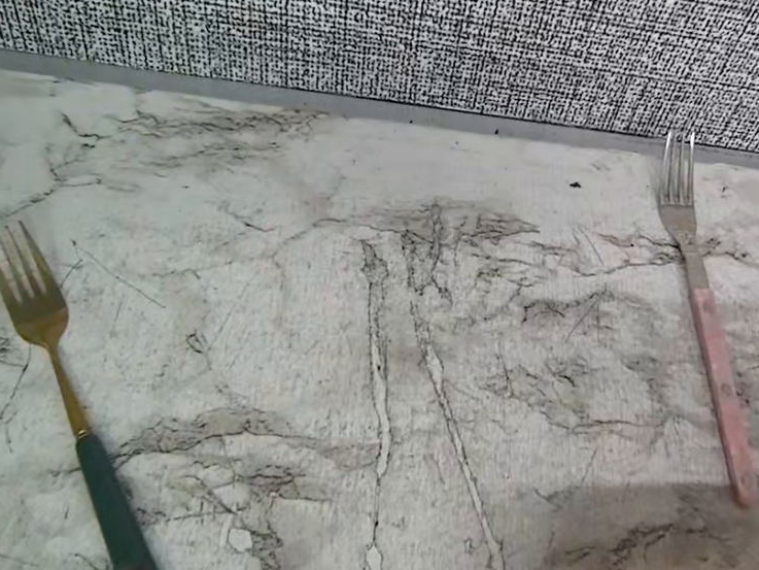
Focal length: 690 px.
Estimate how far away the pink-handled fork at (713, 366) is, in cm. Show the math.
Physical span ≈ 21.5 cm
Endpoints: (667, 137), (741, 505)
Span in the image = √((741 - 667)² + (505 - 137)²) = 375 px
Distance from the camera = focal length × physical span / span in the image = 690 × 21.5 / 375 = 39.6 cm
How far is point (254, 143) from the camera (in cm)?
41.2
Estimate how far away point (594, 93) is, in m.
0.47
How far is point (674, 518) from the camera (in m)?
0.35
